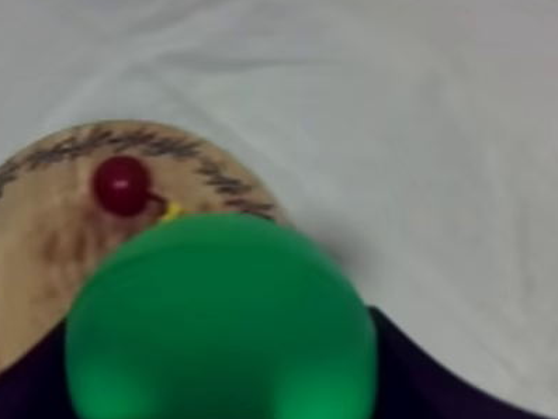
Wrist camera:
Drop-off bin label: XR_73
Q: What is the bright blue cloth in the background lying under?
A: The cloth-like background isn't bright blue; it is whitish grey.
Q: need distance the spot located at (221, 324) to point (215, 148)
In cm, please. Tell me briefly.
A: About 35.2 cm.
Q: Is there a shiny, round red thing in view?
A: Yes, there is a shiny, round red thing in view.
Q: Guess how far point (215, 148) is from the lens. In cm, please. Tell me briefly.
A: The depth is 43.6 cm.
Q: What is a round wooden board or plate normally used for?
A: Serving or holding food
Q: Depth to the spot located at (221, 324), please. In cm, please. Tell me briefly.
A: It's 9.4 cm away.
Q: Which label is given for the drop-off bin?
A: The drop-off bin's label is XR_73.
